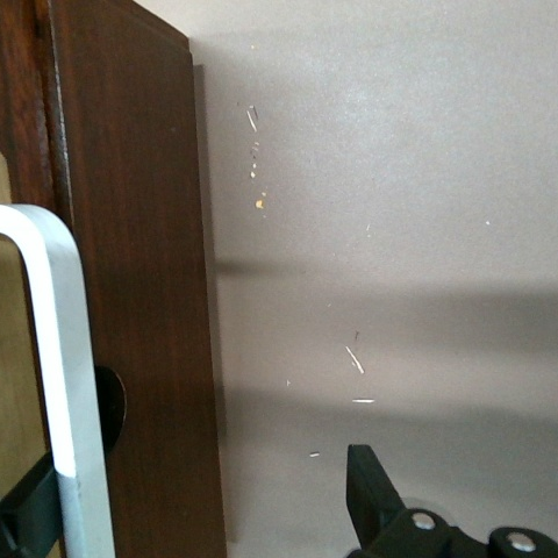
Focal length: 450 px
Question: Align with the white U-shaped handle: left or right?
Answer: left

